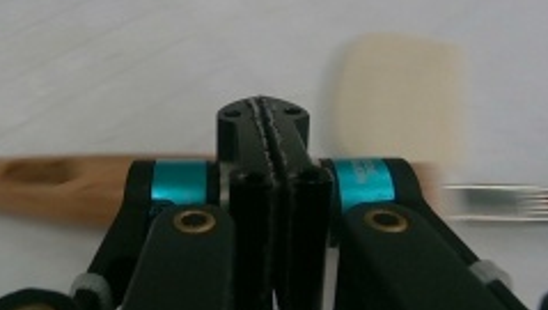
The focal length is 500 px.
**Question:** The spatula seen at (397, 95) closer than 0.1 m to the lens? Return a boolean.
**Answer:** false

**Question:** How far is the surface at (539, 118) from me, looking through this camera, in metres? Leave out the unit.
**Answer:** 0.173

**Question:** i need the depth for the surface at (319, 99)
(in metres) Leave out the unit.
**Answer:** 0.166

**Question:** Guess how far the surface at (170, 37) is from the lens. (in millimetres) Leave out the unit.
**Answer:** 173

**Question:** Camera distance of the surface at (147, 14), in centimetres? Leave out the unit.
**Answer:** 17.8

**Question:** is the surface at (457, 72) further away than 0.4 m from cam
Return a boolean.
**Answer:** false

